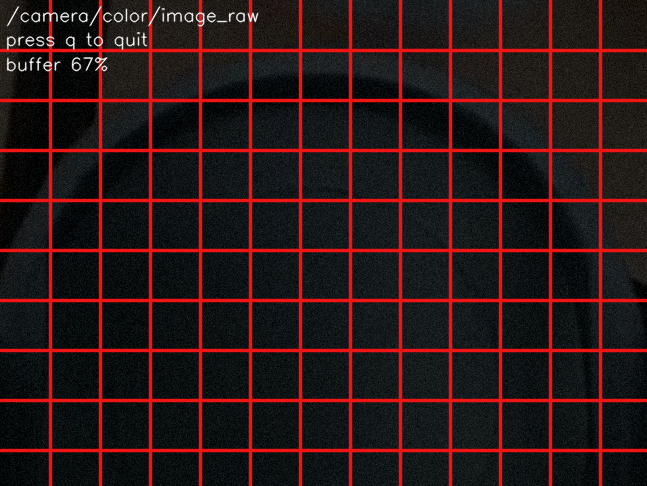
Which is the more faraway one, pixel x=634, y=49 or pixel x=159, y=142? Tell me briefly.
It's pixel x=634, y=49.
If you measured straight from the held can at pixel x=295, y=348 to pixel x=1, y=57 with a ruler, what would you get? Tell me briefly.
approx 136 mm
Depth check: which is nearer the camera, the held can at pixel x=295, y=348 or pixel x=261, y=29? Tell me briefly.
Looks like the held can at pixel x=295, y=348.
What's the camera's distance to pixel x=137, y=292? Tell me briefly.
Depth: 89 mm.
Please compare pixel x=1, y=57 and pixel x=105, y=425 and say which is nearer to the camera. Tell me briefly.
Pixel x=105, y=425, by the look of it.
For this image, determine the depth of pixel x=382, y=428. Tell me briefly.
The camera is 91 mm from pixel x=382, y=428.
